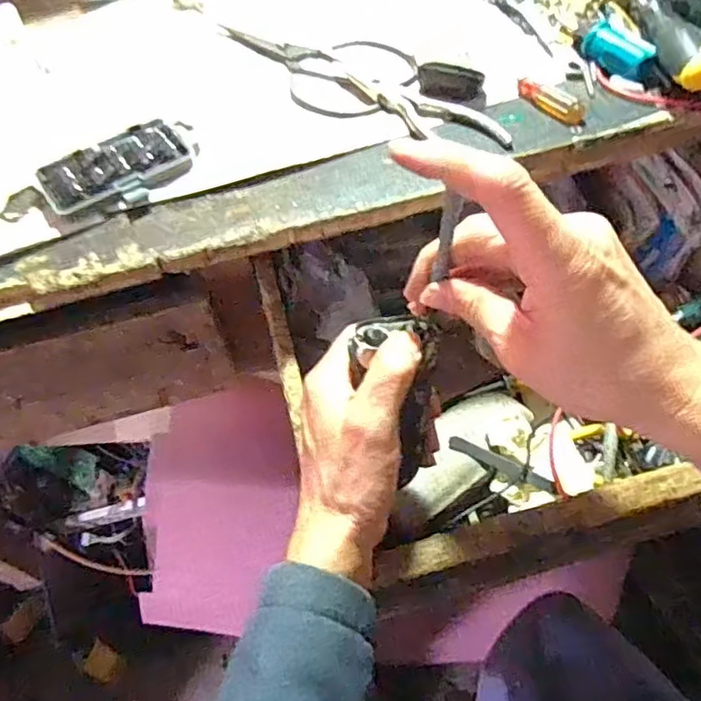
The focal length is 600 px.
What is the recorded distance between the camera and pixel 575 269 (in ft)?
0.818

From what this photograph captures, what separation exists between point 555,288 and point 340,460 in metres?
0.139

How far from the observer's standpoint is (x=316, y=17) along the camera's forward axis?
525mm

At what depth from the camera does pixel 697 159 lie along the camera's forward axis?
0.518 m

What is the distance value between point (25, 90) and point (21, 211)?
0.153 m

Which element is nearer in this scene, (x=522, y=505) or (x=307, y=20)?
(x=522, y=505)

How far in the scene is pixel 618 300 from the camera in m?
0.256

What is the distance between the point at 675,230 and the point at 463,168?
0.363m

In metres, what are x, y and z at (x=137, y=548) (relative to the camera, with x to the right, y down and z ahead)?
(-0.309, 0.284, 0.871)

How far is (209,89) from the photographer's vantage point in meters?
0.473

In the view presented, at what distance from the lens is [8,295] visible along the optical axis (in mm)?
376

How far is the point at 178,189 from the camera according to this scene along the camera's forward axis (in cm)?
40.9

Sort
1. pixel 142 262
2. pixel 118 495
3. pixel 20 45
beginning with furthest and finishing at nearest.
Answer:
pixel 118 495 → pixel 20 45 → pixel 142 262

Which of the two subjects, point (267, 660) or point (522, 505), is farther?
point (522, 505)

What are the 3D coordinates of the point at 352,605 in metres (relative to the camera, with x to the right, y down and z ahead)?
(0.000, 0.129, 0.315)

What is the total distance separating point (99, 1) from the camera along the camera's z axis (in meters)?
0.573

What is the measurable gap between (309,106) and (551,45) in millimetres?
199

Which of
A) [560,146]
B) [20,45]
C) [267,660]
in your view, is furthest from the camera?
[20,45]

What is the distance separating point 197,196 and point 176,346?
0.136m

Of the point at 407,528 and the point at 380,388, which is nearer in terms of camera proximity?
the point at 380,388

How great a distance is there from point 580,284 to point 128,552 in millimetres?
813

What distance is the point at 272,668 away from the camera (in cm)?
29.5

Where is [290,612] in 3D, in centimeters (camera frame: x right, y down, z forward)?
(-3.0, 12.9, 30.5)
